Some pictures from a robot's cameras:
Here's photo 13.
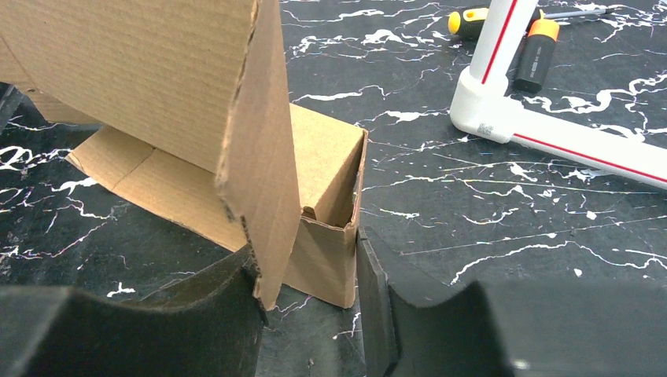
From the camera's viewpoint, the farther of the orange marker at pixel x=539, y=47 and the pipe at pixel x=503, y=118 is the orange marker.
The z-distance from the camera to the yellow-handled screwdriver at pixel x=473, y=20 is 0.338 m.
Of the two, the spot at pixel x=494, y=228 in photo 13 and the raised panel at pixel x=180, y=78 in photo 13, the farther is the spot at pixel x=494, y=228 in photo 13.
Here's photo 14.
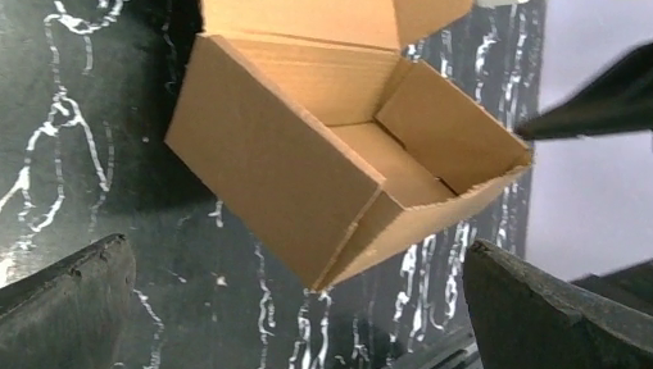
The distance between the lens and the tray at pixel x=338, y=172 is 0.181 m.
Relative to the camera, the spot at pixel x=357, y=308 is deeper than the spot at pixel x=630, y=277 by 0.103 m.
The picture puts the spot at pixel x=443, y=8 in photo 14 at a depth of 0.344 m.
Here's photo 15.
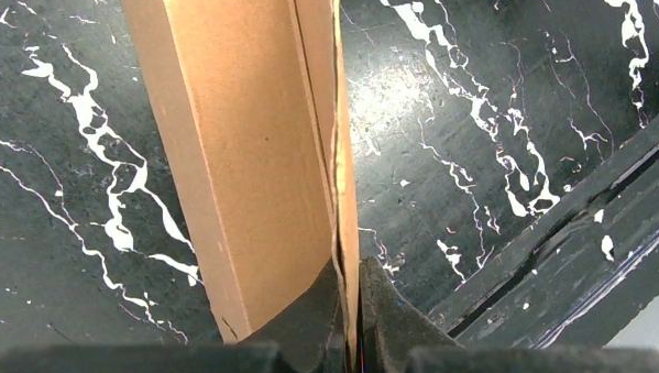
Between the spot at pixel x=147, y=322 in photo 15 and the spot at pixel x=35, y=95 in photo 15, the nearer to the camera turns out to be the spot at pixel x=35, y=95 in photo 15.
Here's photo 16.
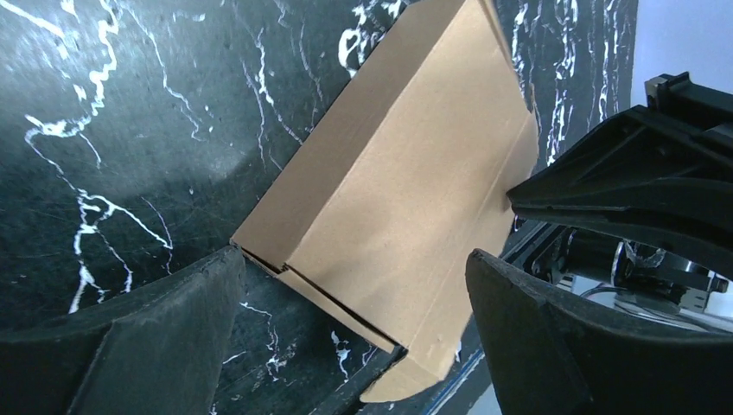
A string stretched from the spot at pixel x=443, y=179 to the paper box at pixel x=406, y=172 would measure 0.029 m.
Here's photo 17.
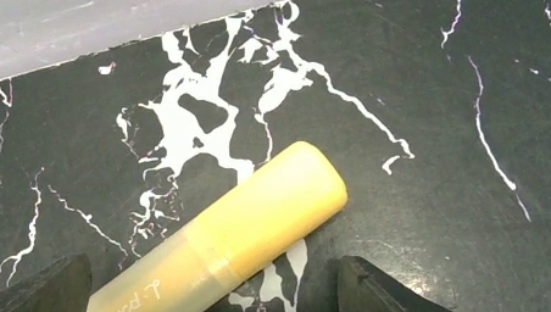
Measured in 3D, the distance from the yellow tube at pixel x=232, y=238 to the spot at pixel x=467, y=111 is 0.085 m.
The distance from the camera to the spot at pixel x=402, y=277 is 0.161 m.
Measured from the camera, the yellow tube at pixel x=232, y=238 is 0.148 m away.
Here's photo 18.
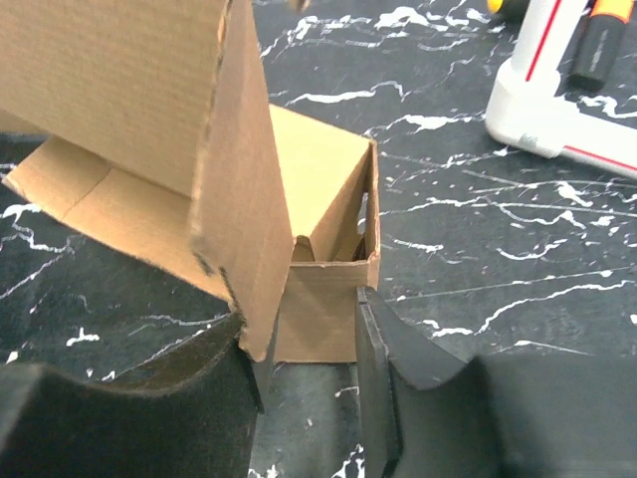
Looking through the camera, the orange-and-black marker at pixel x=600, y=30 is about 0.313 m away.
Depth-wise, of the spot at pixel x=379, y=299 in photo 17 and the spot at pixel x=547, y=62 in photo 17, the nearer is the spot at pixel x=379, y=299 in photo 17.
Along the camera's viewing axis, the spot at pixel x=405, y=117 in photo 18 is 0.296 m out.
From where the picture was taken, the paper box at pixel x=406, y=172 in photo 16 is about 0.182 m away.
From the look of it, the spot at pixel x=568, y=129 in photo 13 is 0.245 m from the camera.
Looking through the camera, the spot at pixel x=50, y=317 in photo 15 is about 0.280 m away.
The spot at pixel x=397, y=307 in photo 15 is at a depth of 0.096 m.
